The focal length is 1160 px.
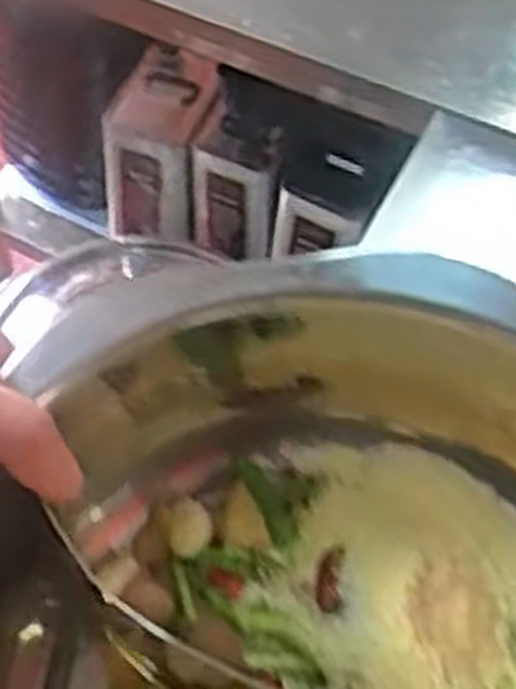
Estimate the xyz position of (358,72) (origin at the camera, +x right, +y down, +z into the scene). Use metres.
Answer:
(0.087, -0.235, 0.991)

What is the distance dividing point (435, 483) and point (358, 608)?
6.6cm

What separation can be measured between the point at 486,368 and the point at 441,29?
2.017 feet

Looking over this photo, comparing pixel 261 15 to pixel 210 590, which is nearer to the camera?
pixel 210 590

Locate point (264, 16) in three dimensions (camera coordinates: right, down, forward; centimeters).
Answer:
(0.6, -30.0, 104.3)

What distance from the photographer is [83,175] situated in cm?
158.1

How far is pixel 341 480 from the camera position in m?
0.53

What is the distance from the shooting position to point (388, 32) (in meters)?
1.03

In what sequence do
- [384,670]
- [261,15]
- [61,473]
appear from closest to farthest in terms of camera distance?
1. [61,473]
2. [384,670]
3. [261,15]

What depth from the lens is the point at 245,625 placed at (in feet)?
1.66

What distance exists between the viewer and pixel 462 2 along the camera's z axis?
1031 mm

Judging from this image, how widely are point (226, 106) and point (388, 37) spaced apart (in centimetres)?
37.1

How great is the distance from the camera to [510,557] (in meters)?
0.51

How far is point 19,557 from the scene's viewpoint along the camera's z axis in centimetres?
56.8

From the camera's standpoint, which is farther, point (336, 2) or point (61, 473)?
point (336, 2)

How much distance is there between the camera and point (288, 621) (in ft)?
1.65

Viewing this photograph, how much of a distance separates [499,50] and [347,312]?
0.59 metres

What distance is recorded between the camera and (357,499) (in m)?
0.52

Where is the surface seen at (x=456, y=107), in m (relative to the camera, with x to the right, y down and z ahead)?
(0.167, -0.200, 0.973)

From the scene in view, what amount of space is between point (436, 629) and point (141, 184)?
1008 millimetres

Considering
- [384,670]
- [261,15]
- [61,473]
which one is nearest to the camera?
[61,473]

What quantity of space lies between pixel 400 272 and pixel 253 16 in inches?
24.75
